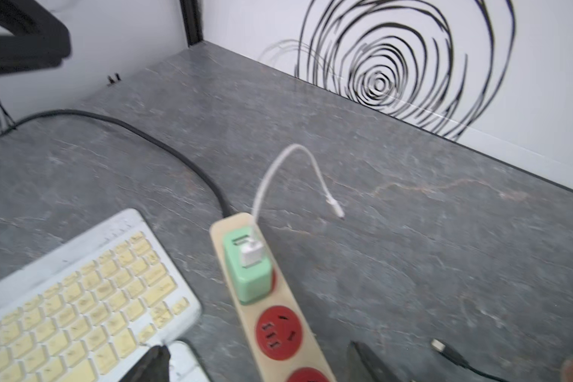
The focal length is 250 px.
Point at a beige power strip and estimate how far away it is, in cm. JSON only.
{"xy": [276, 370], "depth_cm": 18.1}
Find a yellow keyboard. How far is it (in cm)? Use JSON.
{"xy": [53, 350], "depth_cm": 21.0}
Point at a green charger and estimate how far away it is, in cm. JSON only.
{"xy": [251, 280], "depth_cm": 17.1}
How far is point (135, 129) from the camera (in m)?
0.357
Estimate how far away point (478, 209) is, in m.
0.300
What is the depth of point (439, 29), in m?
0.348
